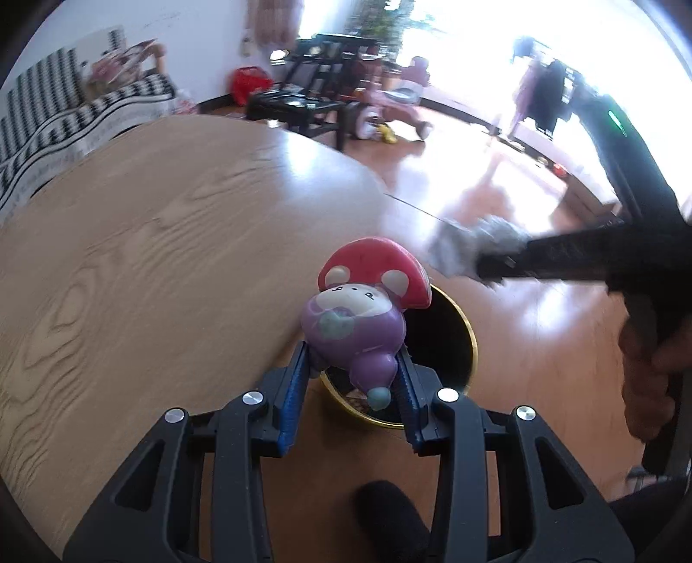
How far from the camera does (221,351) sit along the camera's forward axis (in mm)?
124

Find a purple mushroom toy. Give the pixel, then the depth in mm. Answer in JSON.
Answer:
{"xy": [356, 320], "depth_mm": 102}

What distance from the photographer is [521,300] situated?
84.8 centimetres

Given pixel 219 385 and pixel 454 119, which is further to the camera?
pixel 454 119

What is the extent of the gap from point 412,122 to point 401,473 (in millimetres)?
1879

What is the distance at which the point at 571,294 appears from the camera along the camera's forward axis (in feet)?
3.106

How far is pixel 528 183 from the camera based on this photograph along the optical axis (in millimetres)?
1708

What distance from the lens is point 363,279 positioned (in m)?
0.126

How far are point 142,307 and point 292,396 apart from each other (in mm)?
119

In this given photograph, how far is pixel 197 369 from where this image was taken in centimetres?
11.5

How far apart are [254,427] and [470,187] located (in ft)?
5.159

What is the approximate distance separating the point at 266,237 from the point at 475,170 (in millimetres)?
1784

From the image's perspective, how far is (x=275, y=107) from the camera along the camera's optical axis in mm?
968

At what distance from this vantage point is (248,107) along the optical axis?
3.368 feet

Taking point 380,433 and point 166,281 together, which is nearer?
point 166,281

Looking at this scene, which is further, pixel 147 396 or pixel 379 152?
pixel 379 152

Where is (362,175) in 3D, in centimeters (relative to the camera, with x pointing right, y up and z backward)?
(1.5, 10.8, -25.6)

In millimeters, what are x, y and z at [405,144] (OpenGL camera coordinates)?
(374, 888, -1536)

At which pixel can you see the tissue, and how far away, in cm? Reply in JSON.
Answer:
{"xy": [480, 242], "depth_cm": 17.1}
